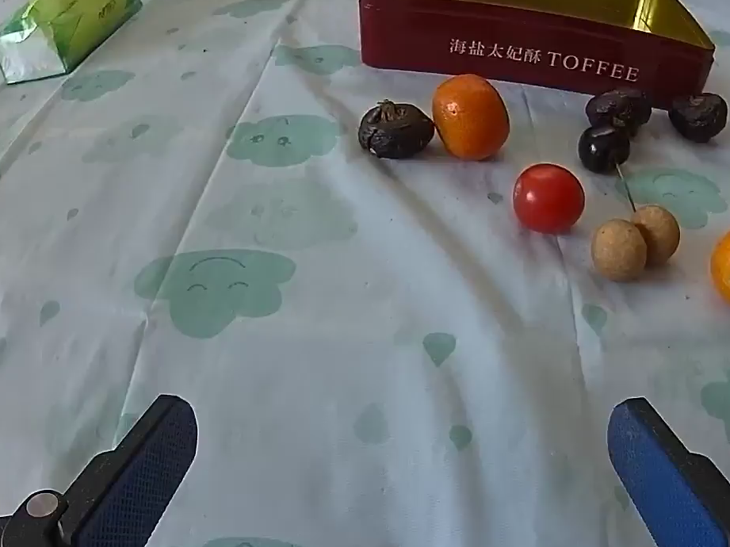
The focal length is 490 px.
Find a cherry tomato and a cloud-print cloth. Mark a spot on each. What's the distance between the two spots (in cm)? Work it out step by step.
Cherry tomato: at (546, 194), depth ≈ 19.4 cm
Cloud-print cloth: at (400, 545), depth ≈ 12.9 cm
Offset in the image plane ≈ 12.8 cm
Depth offset = 19.4 − 12.9 = 6.5 cm
Total distance = √(offset in the image plane² + depth offset²) = √(12.8² + 6.5²) = 14.4 cm
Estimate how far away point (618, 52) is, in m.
0.262
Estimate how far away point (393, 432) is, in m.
0.153
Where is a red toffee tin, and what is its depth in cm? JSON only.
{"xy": [502, 11], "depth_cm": 25.9}
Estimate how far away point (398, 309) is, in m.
0.184
